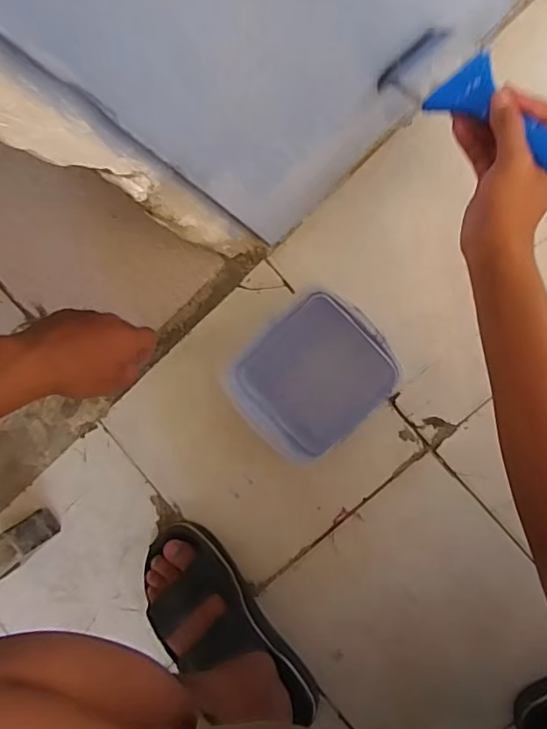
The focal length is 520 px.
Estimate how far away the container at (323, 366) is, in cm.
60.9
